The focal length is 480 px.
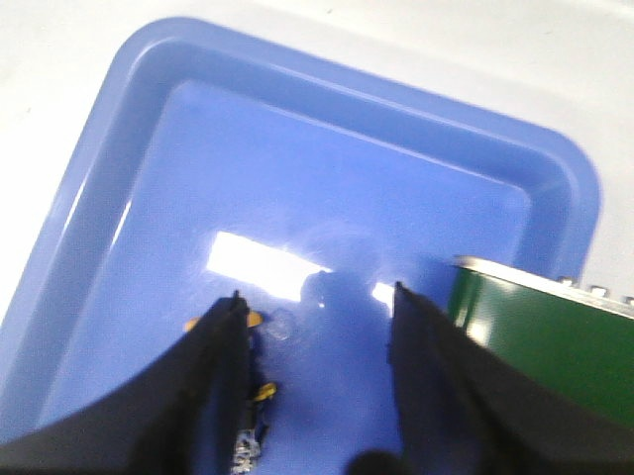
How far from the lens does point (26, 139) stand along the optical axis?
0.284m

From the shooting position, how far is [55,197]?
0.799 ft

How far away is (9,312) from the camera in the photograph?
0.235 m

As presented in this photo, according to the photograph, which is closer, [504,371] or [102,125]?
[504,371]

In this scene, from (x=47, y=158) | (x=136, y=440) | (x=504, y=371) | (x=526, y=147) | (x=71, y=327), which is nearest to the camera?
(x=136, y=440)

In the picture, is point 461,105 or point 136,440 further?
point 461,105

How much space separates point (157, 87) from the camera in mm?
269

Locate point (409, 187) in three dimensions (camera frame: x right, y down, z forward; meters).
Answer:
(0.050, -0.015, 0.266)

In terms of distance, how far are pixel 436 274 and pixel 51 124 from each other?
235 millimetres

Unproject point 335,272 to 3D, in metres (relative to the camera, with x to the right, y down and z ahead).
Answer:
(0.010, 0.031, 0.265)

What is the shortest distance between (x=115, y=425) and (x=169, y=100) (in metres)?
0.241

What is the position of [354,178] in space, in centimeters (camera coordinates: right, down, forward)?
(2.0, -2.1, 26.9)

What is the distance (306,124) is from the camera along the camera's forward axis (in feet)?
0.899

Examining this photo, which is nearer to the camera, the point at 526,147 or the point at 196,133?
the point at 526,147

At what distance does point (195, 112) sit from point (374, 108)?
105 mm

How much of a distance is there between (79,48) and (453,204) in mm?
234

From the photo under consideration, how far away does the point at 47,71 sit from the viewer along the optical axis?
28.9cm

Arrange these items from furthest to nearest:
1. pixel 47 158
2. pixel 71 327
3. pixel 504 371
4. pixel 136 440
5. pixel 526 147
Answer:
pixel 47 158 > pixel 71 327 > pixel 526 147 > pixel 504 371 > pixel 136 440

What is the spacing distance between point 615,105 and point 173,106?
0.244 meters

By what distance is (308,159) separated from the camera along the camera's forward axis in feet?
0.893

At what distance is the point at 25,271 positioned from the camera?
0.780 feet

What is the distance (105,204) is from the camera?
261 mm

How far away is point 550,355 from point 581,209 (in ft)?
0.267
